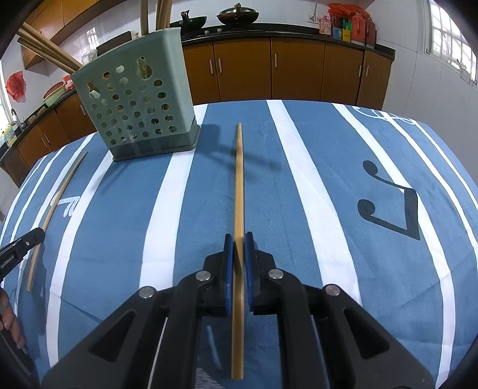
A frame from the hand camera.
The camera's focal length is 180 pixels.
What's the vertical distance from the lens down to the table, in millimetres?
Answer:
It's 125 mm up.
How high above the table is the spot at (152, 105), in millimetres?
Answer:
Its height is 67 mm.
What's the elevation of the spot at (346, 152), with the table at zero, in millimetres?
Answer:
It's 0 mm up.
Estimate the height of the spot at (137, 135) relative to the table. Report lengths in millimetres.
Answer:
Its height is 33 mm.
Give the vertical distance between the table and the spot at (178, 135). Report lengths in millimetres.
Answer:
It's 22 mm up.
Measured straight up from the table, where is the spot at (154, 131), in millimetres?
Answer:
It's 33 mm up.
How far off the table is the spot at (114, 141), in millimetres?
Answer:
Its height is 32 mm.
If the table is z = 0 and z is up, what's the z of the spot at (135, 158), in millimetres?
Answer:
Its height is 0 mm.
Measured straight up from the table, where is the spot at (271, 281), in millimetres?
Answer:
It's 44 mm up.
